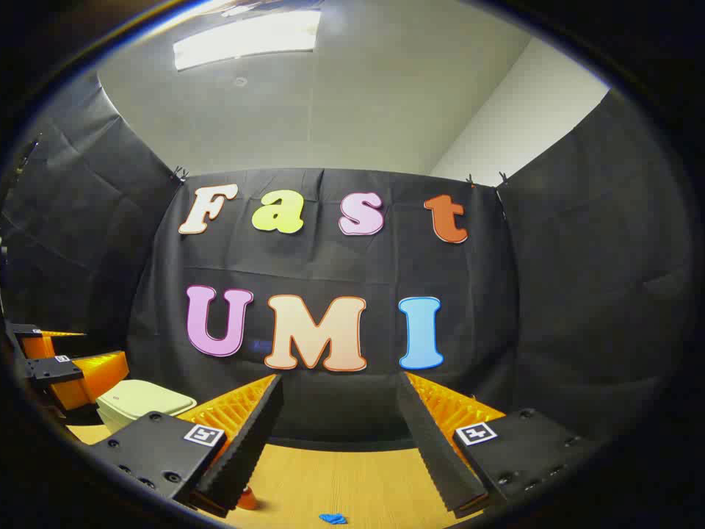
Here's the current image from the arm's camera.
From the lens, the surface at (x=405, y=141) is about 86.8 in away.
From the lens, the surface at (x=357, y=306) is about 34.7 in away.
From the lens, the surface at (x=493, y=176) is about 64.3 in away.
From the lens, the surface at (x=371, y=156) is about 95.4 in away.
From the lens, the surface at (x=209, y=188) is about 42.8 in away.
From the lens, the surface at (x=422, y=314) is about 34.2 in away.
